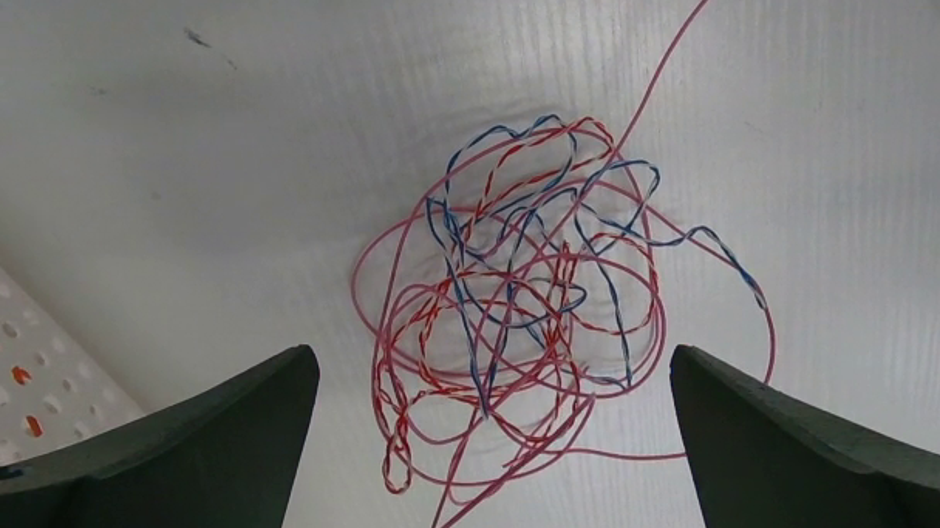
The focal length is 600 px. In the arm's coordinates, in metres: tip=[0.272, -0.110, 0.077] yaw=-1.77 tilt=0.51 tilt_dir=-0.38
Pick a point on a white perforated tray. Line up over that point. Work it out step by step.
White perforated tray: pixel (59, 400)
Spot straight below the gripper: (457, 274)
Error right in the image ≈ -0.119 m
Error up in the image ≈ -0.022 m
Image right, in the arm's axes = (cos(yaw), sin(yaw)) = (cos(-1.77), sin(-1.77)) = (-0.198, -0.980)
Image up, in the arm's axes = (-sin(yaw), cos(yaw)) = (0.980, -0.198)
Move = error right * image right + error up * image up = -0.119 * (-0.198, -0.980) + (-0.022) * (0.980, -0.198) = (0.002, 0.121) m
Goal = tip + move = (0.272, -0.110) + (0.002, 0.121) = (0.274, 0.011) m
Distance to move = sqrt(0.002^2 + 0.121^2) = 0.121 m
Lined up before the move (within 0.02 m)? 0.121 >= 0.02, so no
